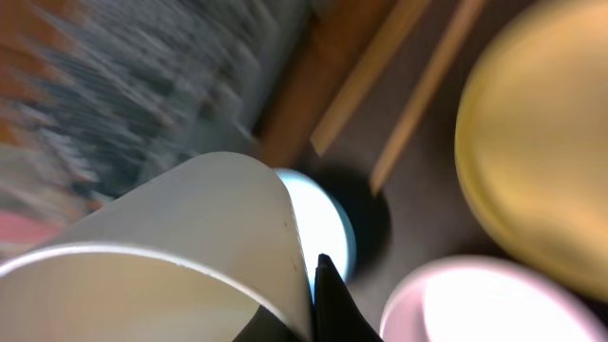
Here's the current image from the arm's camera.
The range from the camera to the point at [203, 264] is 0.061m.
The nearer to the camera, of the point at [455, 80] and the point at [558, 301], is the point at [558, 301].
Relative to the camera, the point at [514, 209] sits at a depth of 0.222m.
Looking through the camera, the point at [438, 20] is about 0.273m away.
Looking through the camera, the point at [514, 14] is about 0.242m away.
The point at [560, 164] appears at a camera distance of 0.212m.
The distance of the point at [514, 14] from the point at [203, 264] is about 0.298m.
